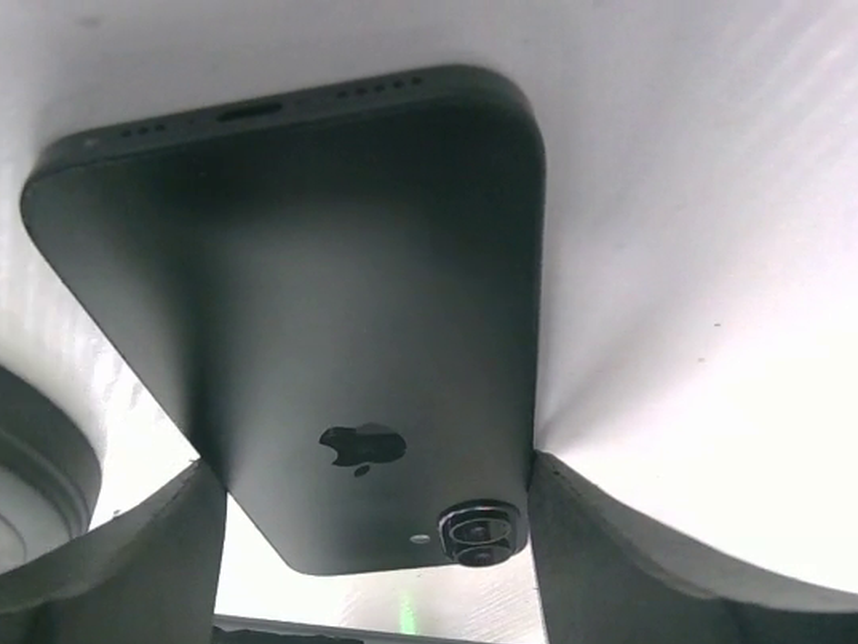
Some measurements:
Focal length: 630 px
Input: so is the black phone @ (301,288) left of the tool tip or what
Output: yep
